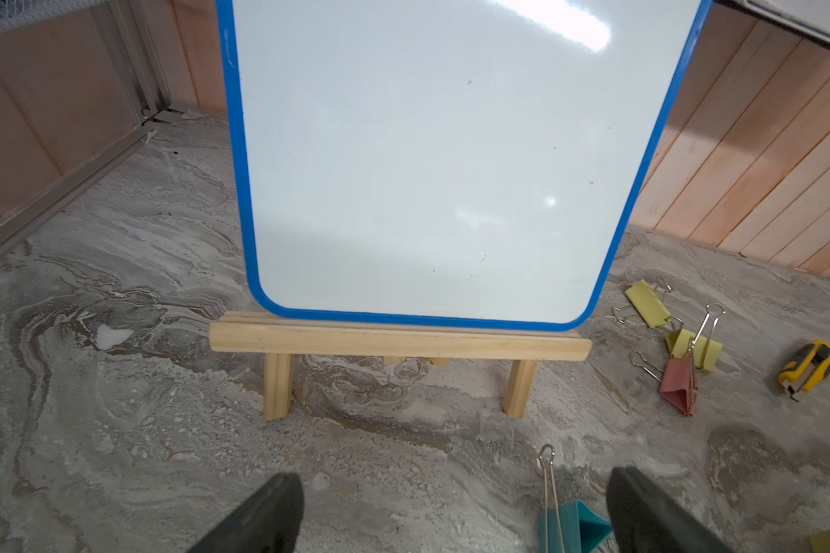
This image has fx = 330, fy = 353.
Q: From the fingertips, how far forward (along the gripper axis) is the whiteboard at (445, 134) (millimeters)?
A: About 107 millimeters
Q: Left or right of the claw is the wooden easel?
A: Left
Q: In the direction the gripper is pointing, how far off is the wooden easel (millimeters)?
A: About 78 millimeters
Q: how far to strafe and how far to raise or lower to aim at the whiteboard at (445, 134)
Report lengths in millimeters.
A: 5 millimeters left / 83 millimeters up
